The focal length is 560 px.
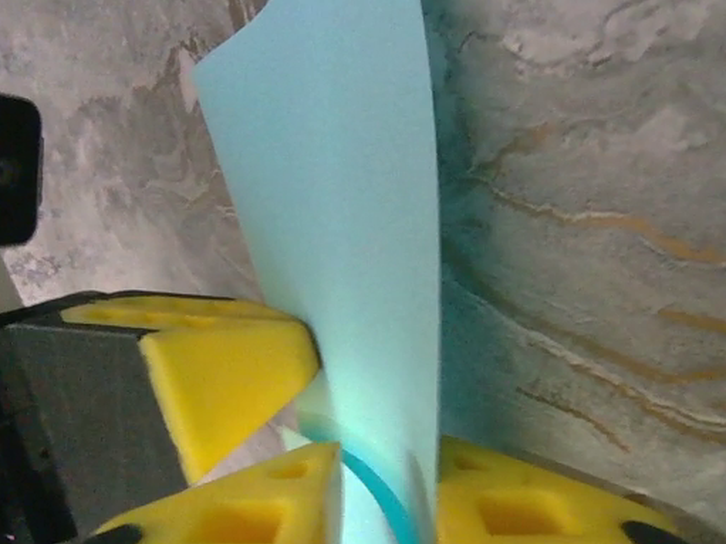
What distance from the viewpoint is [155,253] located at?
0.860 ft

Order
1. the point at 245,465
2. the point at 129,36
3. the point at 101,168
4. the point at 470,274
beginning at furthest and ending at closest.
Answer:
the point at 101,168 > the point at 245,465 > the point at 129,36 > the point at 470,274

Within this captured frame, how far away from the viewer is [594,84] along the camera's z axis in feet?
0.202

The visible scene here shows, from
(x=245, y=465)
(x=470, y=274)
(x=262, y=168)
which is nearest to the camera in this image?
(x=470, y=274)

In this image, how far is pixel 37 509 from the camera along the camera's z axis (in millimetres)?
139

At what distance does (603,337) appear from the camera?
71 millimetres

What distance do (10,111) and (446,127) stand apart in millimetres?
131

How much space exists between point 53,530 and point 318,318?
86 millimetres

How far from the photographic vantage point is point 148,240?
0.265m

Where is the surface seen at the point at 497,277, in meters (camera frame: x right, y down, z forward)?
(0.020, 0.001, 0.083)

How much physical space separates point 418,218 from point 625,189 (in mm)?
34

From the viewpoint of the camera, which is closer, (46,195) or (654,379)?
(654,379)

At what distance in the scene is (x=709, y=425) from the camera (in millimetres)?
63

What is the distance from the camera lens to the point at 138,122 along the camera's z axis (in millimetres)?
221

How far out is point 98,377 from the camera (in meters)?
0.125

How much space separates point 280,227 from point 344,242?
0.101 ft

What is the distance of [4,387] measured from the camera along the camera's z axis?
0.136m

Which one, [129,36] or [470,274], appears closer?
[470,274]

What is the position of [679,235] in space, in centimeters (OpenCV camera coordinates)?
(3.4, -0.4, 5.9)

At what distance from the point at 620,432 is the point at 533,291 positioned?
2.2cm

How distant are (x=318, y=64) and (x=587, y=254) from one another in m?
0.059

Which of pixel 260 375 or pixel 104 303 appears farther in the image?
pixel 104 303

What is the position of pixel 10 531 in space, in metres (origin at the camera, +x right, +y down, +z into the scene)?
(-0.089, 0.065, 0.142)
